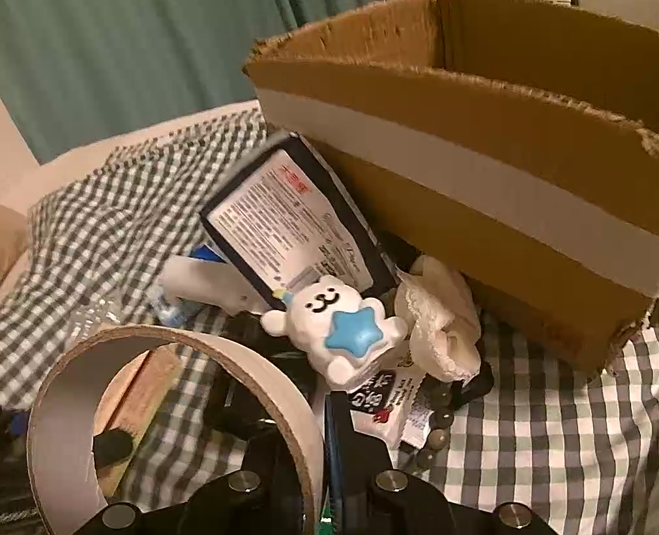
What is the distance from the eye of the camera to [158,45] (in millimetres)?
1190

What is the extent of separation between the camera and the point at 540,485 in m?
0.163

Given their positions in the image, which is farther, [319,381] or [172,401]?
[172,401]

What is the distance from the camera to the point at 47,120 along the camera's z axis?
2.860 feet

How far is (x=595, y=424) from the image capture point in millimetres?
176

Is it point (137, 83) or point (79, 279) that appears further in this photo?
point (137, 83)

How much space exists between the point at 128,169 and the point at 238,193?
1.120 ft

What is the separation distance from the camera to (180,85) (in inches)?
52.19

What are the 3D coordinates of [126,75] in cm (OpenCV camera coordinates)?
(-65.6, -64.9, 109.8)

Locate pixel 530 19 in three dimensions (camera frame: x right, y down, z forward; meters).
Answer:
(0.178, -0.222, 0.274)

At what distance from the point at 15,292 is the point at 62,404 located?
355 mm

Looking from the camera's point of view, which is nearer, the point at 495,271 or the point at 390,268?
the point at 495,271

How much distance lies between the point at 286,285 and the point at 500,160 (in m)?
0.157

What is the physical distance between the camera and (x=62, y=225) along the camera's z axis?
0.426 m

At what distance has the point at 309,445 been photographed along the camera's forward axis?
96 millimetres

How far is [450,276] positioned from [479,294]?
30mm

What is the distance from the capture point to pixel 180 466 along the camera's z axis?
22.6 cm
